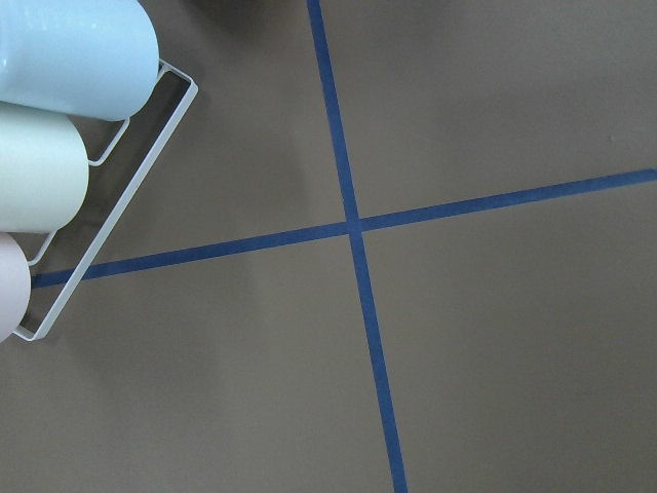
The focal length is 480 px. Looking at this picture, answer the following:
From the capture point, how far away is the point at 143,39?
0.26 m

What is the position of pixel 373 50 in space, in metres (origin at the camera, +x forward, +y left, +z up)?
(0.366, -0.034, 0.152)

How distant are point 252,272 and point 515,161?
0.22 meters

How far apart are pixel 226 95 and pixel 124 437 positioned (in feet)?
0.88

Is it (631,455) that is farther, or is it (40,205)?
(631,455)

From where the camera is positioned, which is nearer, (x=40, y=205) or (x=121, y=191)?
(x=40, y=205)

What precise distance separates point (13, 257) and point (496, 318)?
31.6 cm

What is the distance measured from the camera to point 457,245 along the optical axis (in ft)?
1.18

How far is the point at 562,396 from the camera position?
354 mm

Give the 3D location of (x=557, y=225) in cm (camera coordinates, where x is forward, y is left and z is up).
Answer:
(36.0, -17.3, 1.8)

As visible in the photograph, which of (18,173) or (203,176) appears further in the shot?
(203,176)

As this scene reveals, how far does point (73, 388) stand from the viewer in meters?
0.35

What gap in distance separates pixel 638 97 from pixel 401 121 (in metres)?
0.18

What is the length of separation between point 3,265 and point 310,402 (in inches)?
8.48

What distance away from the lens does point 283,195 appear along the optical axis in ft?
1.18

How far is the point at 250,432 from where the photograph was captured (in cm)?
35.2

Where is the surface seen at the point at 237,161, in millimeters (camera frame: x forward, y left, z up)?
(362, 69, 66)

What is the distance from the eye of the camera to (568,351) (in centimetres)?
35.5

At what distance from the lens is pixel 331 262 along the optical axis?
35.8cm

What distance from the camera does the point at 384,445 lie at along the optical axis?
352mm

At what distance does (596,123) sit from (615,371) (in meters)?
0.19
